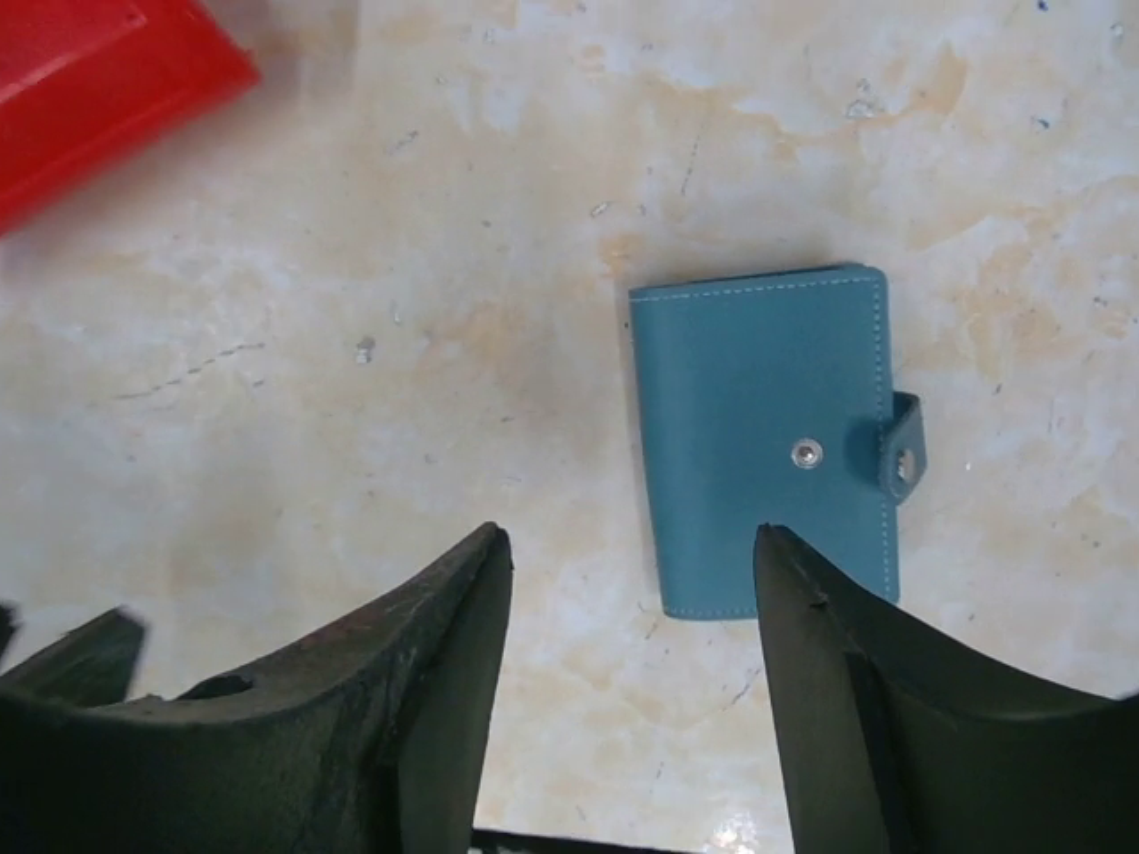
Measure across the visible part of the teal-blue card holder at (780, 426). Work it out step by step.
Actual size: about 8.8 cm
Edges: (643, 458), (922, 427)
Apparent size = sqrt((922 - 643)^2 + (458 - 427)^2) = 281 px
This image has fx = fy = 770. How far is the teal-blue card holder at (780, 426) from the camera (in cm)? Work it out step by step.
Distance from the camera = focal length * actual size / apparent size = 770 * 8.8 / 281 = 24.1 cm
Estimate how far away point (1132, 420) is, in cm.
26.1
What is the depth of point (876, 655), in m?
0.084
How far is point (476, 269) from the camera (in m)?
0.238
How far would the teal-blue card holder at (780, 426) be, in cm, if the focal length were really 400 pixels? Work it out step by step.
Distance from the camera = focal length * actual size / apparent size = 400 * 8.8 / 281 = 12.5 cm
